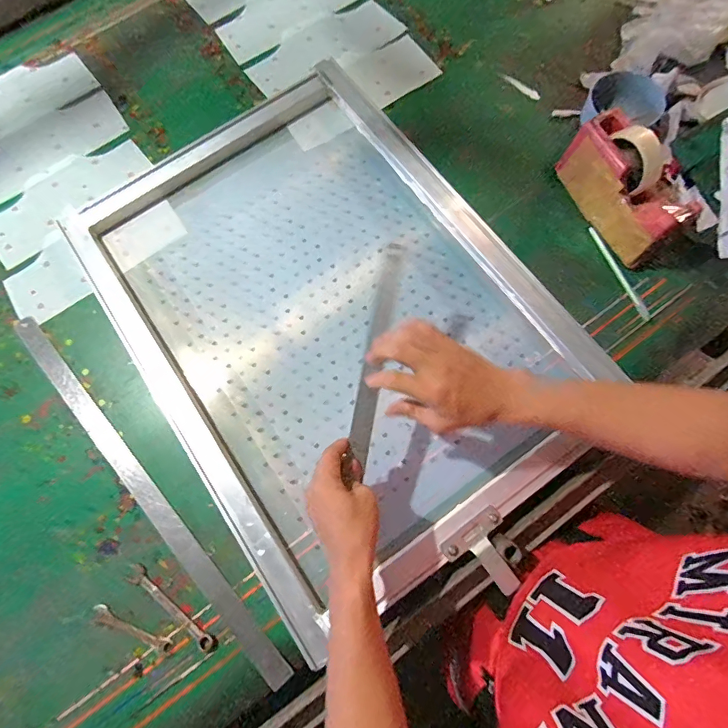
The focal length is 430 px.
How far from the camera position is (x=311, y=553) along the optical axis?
0.55m

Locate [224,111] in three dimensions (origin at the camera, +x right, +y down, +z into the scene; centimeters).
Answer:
(-24.4, -44.2, 74.4)

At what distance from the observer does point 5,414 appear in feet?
2.01

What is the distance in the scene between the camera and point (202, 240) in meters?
0.68

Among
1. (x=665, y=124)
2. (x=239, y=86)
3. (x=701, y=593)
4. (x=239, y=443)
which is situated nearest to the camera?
(x=701, y=593)

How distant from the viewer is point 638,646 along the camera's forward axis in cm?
28.1

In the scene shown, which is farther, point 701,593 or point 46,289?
point 46,289

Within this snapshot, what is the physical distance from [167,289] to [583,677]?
676 millimetres

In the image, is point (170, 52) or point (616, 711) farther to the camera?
point (170, 52)

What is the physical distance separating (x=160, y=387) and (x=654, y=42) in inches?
37.26

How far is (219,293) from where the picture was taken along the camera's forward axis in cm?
65.3

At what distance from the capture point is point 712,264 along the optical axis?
2.061ft

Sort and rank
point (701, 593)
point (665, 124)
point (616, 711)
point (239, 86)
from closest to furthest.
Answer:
point (616, 711)
point (701, 593)
point (665, 124)
point (239, 86)

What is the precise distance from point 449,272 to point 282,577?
1.566 ft

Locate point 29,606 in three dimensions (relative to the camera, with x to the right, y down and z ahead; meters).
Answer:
(-0.434, 0.314, 0.551)

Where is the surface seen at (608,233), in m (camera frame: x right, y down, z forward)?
(0.359, -0.192, 0.624)

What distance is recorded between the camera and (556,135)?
0.71 meters

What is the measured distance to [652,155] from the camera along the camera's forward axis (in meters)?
0.55

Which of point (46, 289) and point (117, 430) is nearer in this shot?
point (117, 430)

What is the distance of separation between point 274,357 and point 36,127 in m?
0.59

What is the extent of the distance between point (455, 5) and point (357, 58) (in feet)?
0.71

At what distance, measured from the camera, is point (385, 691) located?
37.0cm

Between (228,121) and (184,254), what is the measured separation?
246 millimetres
